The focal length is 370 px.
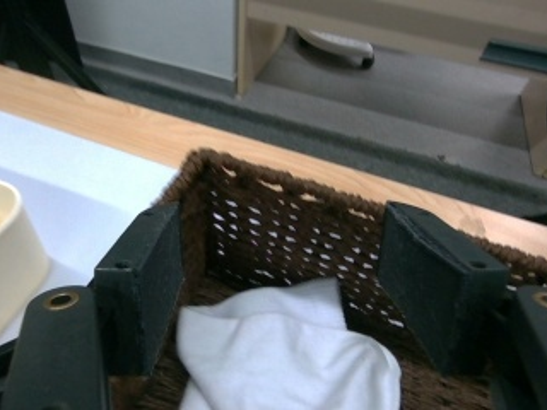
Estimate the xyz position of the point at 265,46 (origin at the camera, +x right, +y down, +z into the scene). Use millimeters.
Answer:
(-35, -680, 1593)

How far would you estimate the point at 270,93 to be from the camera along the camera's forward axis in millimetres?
1544

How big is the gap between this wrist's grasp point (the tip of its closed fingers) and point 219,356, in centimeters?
13.5

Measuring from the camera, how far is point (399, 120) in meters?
1.493

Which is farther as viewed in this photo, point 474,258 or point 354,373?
point 354,373

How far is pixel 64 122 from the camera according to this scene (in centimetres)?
42.6

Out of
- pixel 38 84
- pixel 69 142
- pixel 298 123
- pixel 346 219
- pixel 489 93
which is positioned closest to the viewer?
pixel 346 219

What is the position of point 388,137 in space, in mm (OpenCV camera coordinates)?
(428, -252, 1414)

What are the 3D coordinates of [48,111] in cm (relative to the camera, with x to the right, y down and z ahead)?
(-27.6, -11.4, 43.6)

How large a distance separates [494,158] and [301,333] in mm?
1423

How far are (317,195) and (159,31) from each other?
143.4 cm

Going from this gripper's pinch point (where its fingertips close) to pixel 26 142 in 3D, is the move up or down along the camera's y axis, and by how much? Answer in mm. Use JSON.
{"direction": "up", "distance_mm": 73}

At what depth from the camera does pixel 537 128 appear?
57.01 inches

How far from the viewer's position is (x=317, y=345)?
8.98 inches

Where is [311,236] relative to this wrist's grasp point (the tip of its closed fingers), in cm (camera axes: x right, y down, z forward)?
(2.1, 1.3, 11.6)

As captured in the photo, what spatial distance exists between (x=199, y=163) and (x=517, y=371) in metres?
0.168

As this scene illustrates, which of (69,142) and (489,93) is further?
(489,93)

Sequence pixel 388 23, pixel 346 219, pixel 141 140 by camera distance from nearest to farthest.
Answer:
pixel 346 219, pixel 141 140, pixel 388 23

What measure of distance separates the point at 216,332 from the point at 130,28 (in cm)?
150.8

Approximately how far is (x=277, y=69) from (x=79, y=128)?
4.529 ft

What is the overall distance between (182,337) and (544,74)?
131.5cm

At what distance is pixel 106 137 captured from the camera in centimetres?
41.5

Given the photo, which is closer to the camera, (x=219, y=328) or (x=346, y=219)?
(x=346, y=219)

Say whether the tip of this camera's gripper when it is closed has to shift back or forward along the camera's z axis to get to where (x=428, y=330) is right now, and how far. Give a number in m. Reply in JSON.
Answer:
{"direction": "back", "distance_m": 0.032}

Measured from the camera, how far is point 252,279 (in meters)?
0.287

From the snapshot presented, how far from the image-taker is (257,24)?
55.41 inches

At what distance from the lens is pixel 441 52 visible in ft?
3.848
